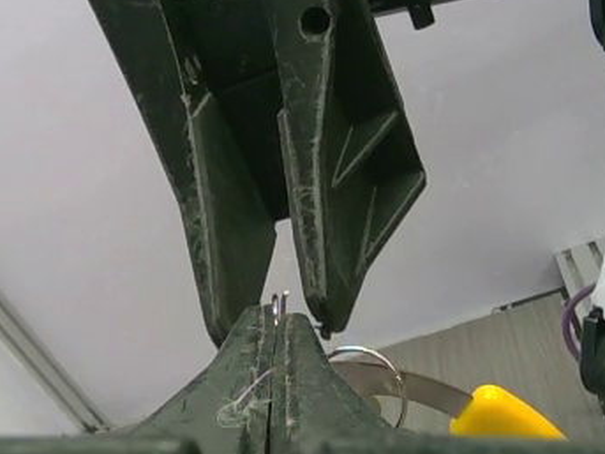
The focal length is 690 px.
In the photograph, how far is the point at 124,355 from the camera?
3.239 ft

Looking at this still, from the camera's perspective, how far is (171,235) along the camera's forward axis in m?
0.879

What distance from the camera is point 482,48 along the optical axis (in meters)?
0.731

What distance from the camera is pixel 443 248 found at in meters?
0.852

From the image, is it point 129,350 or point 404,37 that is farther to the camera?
point 129,350

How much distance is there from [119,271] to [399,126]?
2.483 ft

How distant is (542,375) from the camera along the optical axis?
2.311ft

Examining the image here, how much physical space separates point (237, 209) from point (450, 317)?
728mm

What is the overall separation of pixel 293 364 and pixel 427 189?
2.384ft

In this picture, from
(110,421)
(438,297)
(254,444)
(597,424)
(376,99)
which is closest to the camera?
(254,444)

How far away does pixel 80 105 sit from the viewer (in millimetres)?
802

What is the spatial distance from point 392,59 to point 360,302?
1.053 feet

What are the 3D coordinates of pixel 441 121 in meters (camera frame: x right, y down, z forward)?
(0.154, -0.117, 0.774)

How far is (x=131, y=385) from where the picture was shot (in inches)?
40.00

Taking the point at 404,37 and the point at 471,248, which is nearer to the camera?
the point at 404,37

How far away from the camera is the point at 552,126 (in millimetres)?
766

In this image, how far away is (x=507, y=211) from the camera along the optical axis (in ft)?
2.693

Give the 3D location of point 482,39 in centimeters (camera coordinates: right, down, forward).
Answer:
(18.7, -19.4, 72.7)

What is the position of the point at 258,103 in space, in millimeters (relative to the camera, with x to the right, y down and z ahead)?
(-14, -38, 216)

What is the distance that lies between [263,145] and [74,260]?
753 millimetres

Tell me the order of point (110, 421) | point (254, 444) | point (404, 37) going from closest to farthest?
point (254, 444)
point (404, 37)
point (110, 421)

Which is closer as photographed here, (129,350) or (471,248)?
(471,248)

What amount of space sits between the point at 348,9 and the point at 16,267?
83.9 cm
